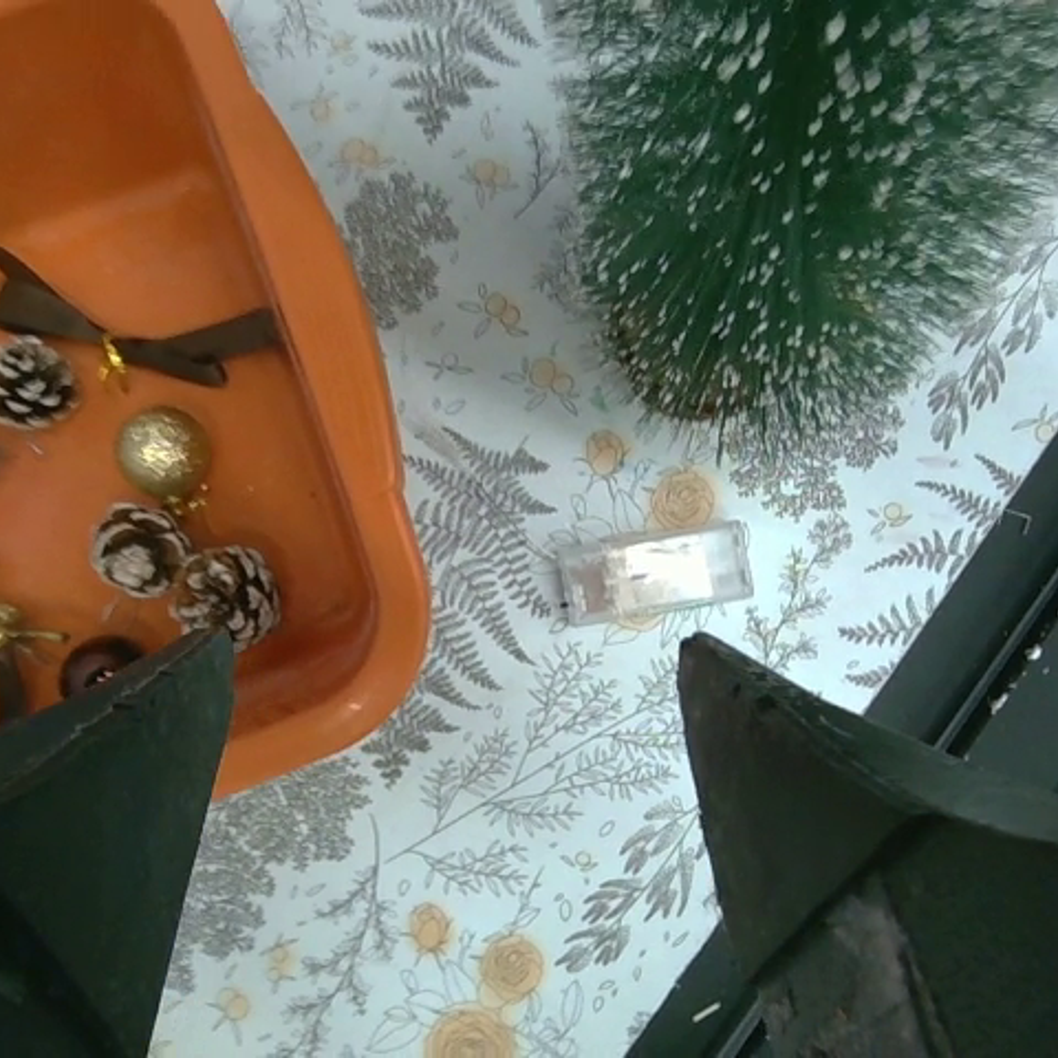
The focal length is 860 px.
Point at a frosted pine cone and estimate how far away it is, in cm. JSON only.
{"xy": [230, 589], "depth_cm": 33.9}
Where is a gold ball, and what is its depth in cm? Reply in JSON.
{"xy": [162, 446], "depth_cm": 34.4}
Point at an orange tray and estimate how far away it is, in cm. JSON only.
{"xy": [98, 137], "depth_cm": 34.6}
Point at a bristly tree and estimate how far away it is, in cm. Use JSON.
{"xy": [814, 177], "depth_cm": 19.2}
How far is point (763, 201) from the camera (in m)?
0.201
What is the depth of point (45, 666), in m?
0.370
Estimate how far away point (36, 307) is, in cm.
36.6
